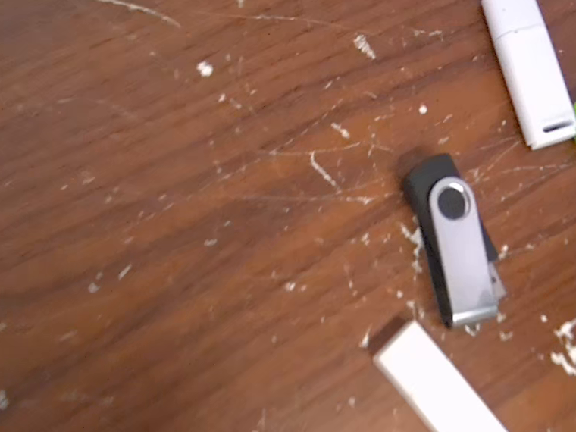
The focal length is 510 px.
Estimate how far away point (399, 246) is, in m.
0.185
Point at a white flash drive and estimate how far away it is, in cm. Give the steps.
Position in the image: (510, 7)
Edges: (503, 73), (555, 56)
Span in the image = √((555 - 503)² + (73 - 56)²) = 55 px
True span ≈ 2.1 cm
Depth = focal length × true span / span in the image = 510 × 2.1 / 55 = 19.5 cm
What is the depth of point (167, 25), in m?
0.181
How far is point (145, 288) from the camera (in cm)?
16.9
